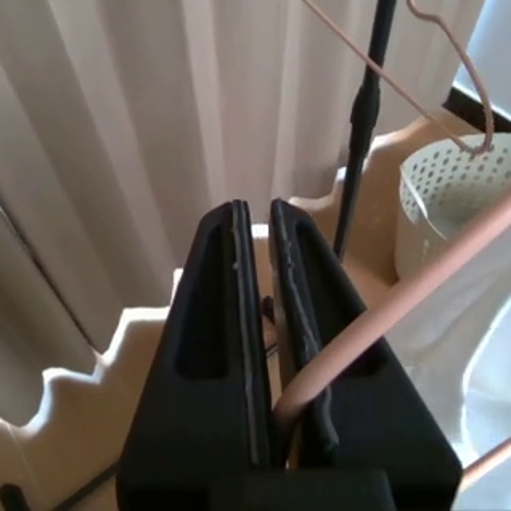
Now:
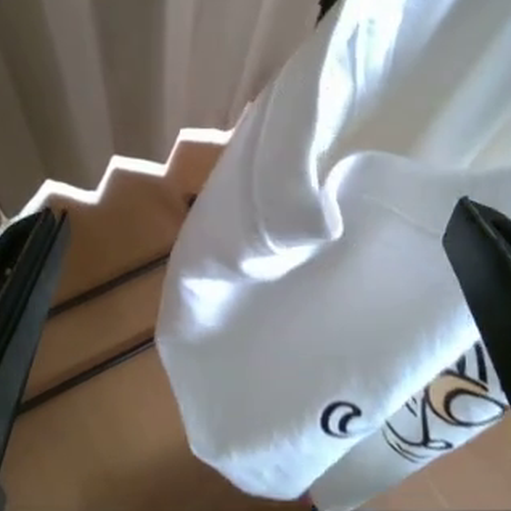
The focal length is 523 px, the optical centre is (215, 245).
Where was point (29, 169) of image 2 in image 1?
[115, 307]
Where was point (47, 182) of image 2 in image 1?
[125, 311]
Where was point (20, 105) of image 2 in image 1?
[101, 253]
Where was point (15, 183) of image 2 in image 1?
[104, 323]
